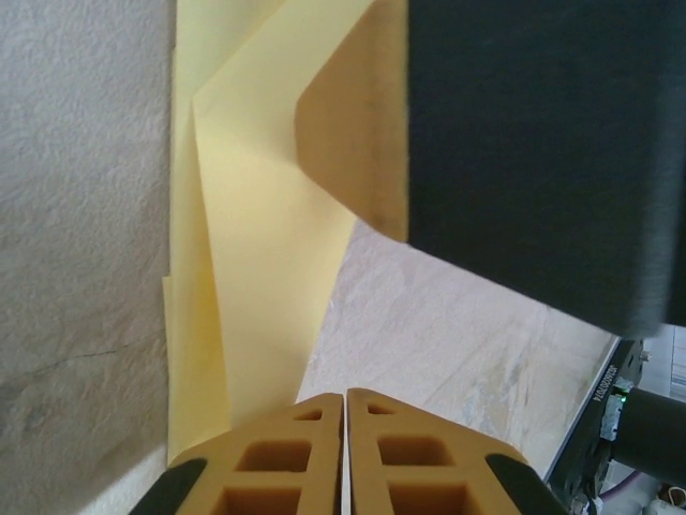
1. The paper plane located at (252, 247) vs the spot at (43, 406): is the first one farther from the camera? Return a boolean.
true
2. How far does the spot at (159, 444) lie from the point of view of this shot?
9.4 centimetres, roughly.
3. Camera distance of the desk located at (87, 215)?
Looks like 7.8 centimetres.
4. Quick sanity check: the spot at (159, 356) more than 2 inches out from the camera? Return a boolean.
true
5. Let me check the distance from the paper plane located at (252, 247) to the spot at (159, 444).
roughly 4.9 centimetres
